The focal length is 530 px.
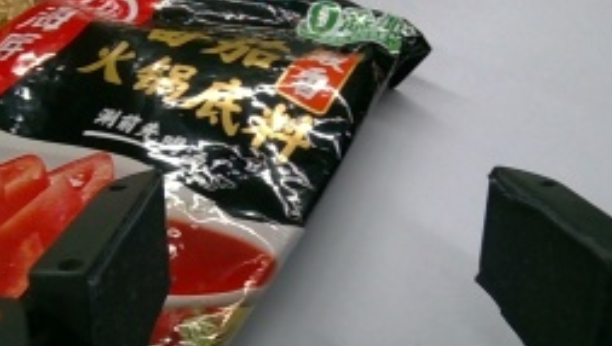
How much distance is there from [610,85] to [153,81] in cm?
17.4

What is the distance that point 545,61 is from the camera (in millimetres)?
221

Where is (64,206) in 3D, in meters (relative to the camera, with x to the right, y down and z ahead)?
(-0.060, 0.008, 0.128)

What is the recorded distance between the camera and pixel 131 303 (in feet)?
0.249

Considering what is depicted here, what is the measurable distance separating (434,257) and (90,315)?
0.113 meters

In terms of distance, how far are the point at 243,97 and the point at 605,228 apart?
0.101 metres

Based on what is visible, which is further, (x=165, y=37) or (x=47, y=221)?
(x=165, y=37)

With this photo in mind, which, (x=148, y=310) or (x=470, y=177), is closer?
(x=148, y=310)

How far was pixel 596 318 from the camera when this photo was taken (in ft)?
0.228

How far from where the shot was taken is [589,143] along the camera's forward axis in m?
0.188

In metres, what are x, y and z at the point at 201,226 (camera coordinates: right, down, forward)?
(-0.025, 0.013, 0.127)

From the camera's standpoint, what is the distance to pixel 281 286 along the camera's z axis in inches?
5.85

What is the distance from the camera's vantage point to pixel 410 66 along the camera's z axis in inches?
7.53

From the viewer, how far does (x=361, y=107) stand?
0.519 ft

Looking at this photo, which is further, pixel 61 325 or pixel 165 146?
pixel 165 146

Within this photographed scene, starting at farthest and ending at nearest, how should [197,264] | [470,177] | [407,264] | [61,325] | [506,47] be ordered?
[506,47]
[470,177]
[407,264]
[197,264]
[61,325]

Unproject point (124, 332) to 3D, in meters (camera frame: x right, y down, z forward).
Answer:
(-0.026, 0.023, 0.073)

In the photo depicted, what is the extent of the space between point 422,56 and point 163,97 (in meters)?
0.093

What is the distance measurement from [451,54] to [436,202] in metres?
0.083

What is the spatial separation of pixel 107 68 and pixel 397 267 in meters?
0.105

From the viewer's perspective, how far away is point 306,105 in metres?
0.152

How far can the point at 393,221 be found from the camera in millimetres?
165

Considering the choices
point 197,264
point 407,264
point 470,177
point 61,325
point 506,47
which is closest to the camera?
point 61,325
